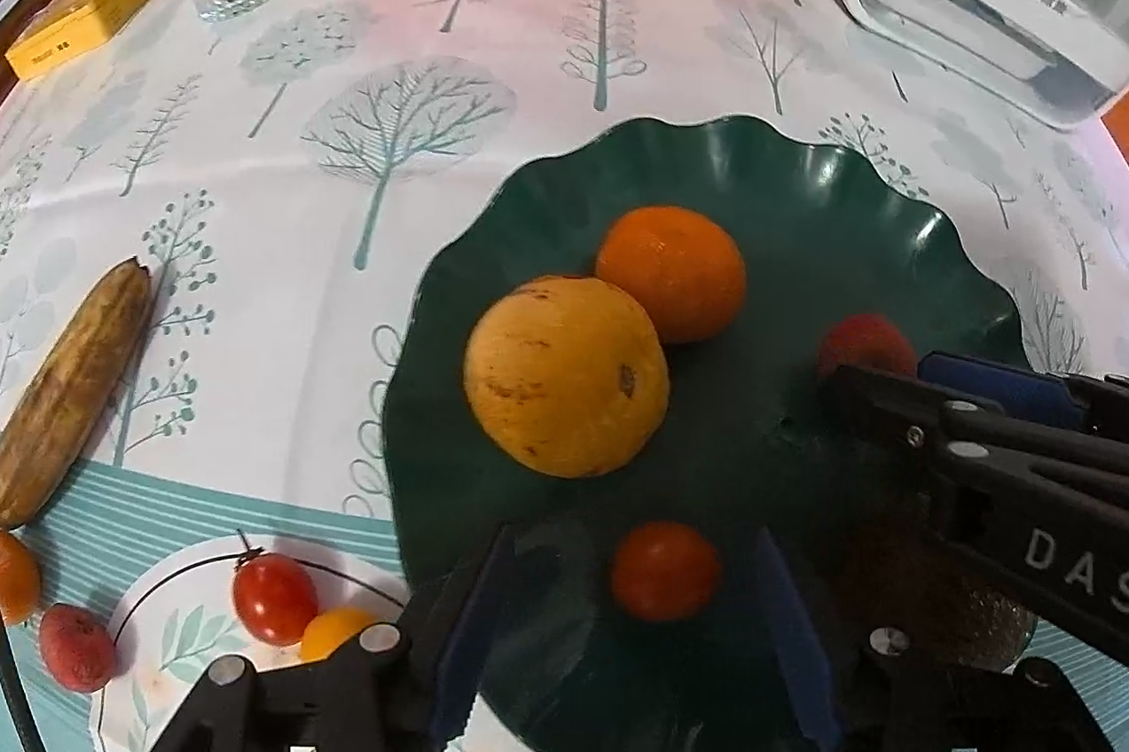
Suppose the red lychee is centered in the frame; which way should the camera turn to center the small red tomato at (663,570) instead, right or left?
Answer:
left
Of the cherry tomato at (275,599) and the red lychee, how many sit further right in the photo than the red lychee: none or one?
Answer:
none
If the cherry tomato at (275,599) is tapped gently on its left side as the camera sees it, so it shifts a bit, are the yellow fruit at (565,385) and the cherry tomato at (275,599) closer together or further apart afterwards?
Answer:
closer together
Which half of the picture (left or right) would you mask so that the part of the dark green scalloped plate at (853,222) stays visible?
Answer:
left
